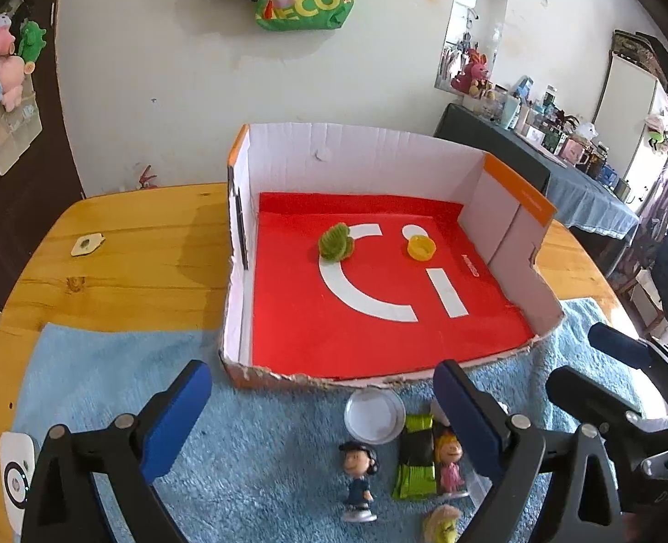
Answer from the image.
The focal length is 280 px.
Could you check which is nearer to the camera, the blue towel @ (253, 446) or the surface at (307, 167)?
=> The closer one is the blue towel @ (253, 446).
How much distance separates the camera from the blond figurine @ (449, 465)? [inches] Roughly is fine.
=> The depth is 6 inches.
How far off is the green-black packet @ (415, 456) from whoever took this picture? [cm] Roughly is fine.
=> Looks like 15 centimetres.
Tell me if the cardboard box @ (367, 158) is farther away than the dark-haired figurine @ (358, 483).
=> yep
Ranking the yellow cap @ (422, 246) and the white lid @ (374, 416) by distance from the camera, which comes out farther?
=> The yellow cap is further away.
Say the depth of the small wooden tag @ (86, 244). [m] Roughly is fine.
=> Estimated at 0.25 metres.
